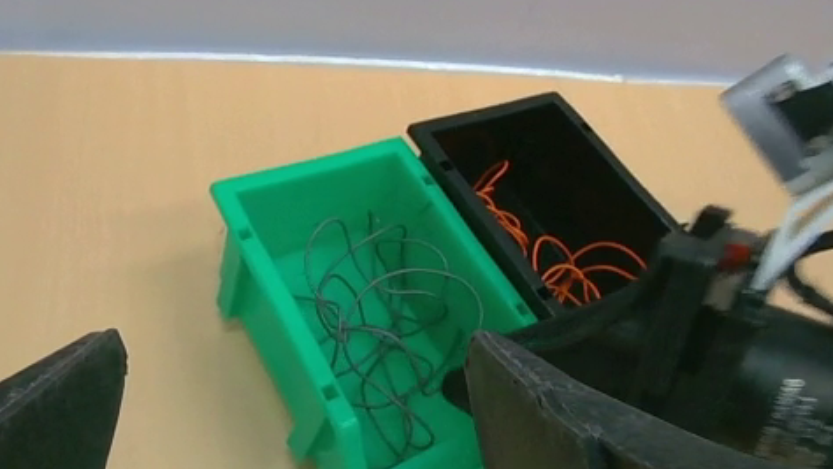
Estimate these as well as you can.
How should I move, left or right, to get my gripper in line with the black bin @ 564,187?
The black bin @ 564,187 is positioned to the gripper's right.

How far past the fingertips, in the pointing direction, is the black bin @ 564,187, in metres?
The forward distance from the fingertips along the tool axis to the black bin @ 564,187 is 0.228 m.

